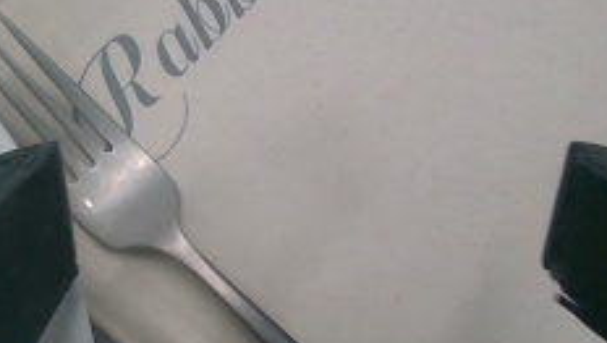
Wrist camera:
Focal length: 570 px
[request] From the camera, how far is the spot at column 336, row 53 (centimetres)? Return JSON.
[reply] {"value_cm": 16.3}
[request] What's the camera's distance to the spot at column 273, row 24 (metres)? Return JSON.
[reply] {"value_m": 0.162}
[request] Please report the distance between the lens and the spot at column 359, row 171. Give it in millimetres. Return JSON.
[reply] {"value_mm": 154}
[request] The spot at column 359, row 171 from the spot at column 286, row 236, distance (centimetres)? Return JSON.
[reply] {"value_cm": 2.7}
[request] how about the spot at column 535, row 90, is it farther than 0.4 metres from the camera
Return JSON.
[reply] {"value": false}
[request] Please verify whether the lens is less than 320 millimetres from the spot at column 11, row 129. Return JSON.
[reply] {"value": true}
